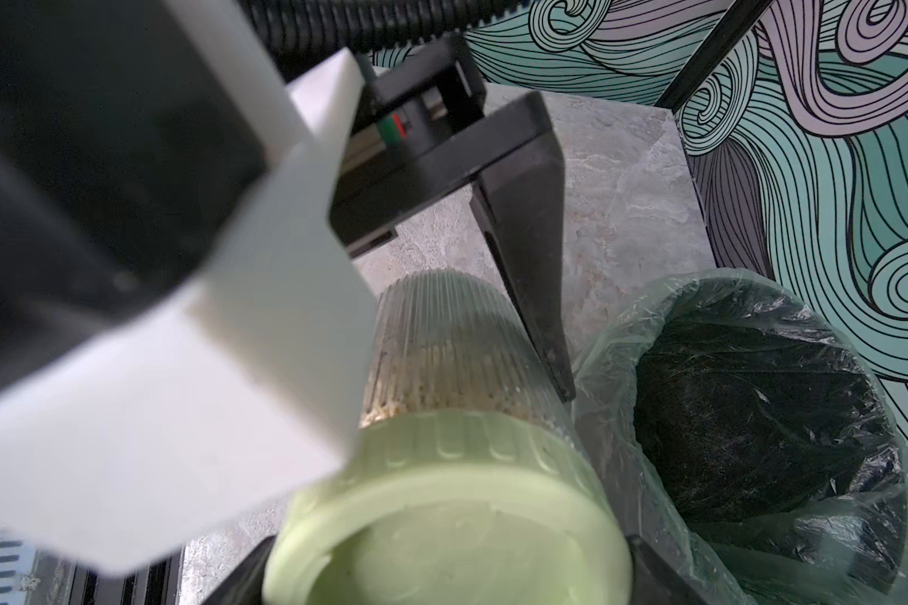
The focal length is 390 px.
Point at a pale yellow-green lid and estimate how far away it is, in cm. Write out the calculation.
Location: (450, 569)
Opposite edges: (274, 547), (626, 547)
Size in the image = 626 - 274 = 352 px
True size ≈ 7.3 cm
Distance = focal length · true size / size in the image = 390 · 7.3 / 352 = 8.1 cm
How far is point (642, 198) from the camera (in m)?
0.621
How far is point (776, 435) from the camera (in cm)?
31.1
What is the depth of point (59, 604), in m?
0.330
